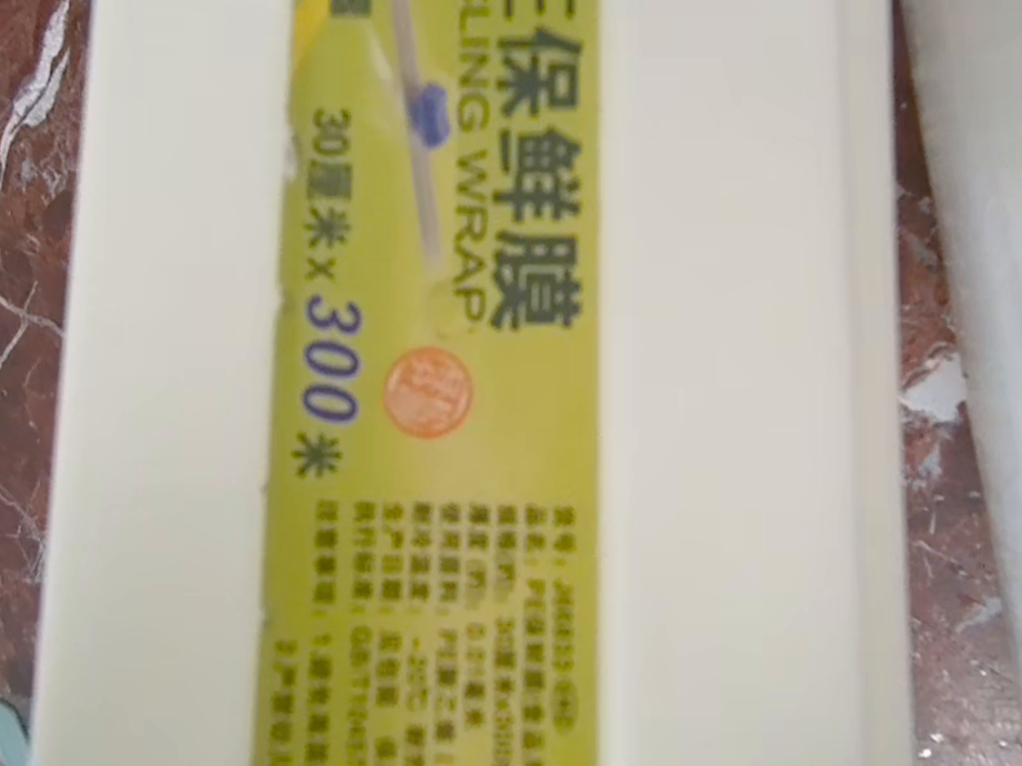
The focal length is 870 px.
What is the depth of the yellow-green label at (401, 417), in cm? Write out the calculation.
Physical size ≈ 2.7 cm
Edge pixels: (272, 417), (595, 418)
Size in the image = sqrt((595 - 272)^2 + (418 - 417)^2) = 323 px
Depth = focal length * physical size / size in the image = 870 * 2.7 / 323 = 7.3 cm
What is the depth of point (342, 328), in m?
0.073
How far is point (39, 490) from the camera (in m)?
0.454
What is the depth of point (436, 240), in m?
0.073
